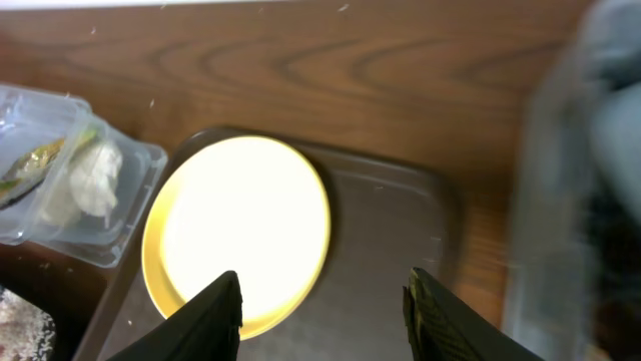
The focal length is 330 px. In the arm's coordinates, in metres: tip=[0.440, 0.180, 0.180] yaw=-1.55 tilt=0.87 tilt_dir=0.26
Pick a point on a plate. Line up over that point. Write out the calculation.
Plate: pixel (238, 219)
Going straight down, the gripper lands at: (380, 312)
Gap right in the picture ≈ -0.127 m
Gap up in the picture ≈ 0.082 m
Picture right, in the arm's axes = (cos(yaw), sin(yaw)) = (cos(-1.55), sin(-1.55)) = (0.021, -1.000)
Picture up, in the arm's axes = (-sin(yaw), cos(yaw)) = (1.000, 0.021)
Move = gap right · picture right + gap up · picture up = -0.127 · (0.021, -1.000) + 0.082 · (1.000, 0.021) = (0.079, 0.129) m
Goal = tip + move = (0.440, 0.180) + (0.079, 0.129) = (0.519, 0.309) m
Length of the move = √(0.079² + 0.129²) = 0.151 m
Lined up before the move (within 0.02 m)? 0.151 ≥ 0.02, so no
